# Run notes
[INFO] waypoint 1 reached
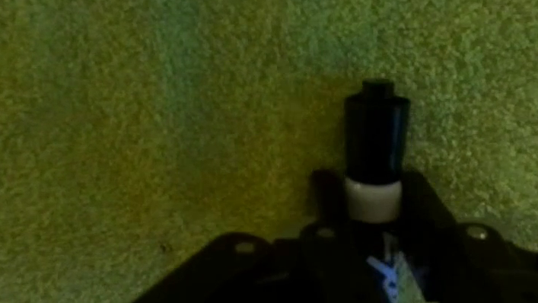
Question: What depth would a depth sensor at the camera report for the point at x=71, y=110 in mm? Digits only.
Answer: 165

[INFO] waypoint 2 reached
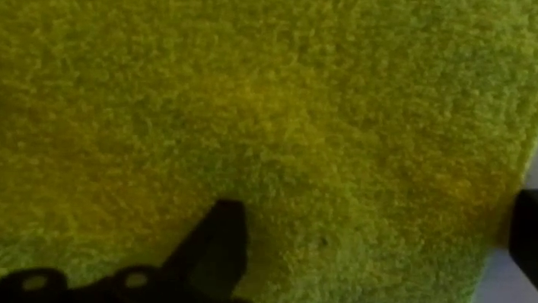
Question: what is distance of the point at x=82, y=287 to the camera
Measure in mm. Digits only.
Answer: 107

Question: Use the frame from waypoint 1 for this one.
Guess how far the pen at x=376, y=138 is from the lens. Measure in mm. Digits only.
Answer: 152

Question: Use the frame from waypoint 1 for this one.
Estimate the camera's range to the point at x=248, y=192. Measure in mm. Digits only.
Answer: 171

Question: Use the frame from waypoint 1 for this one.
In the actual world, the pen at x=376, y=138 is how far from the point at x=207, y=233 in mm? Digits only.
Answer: 61

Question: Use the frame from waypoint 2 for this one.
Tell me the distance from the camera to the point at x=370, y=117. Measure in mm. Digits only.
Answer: 145

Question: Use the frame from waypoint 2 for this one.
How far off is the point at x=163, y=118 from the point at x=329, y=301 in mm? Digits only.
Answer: 69

